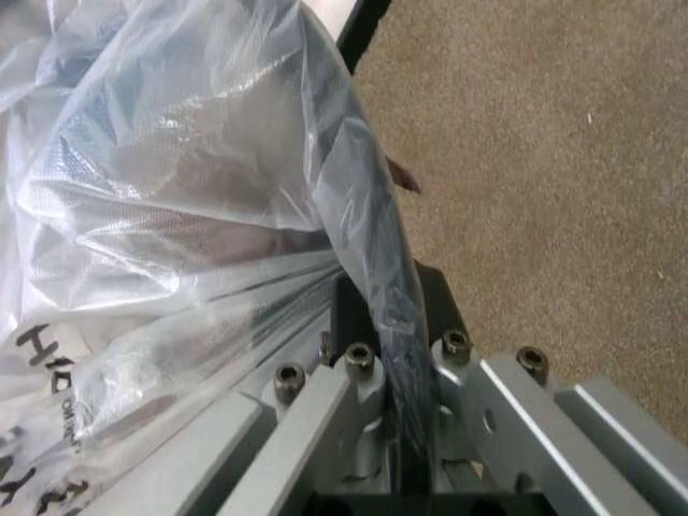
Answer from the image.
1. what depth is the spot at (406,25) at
478mm
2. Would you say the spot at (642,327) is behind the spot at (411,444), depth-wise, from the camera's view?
yes
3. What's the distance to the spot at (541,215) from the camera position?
365mm
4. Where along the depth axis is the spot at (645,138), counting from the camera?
318mm
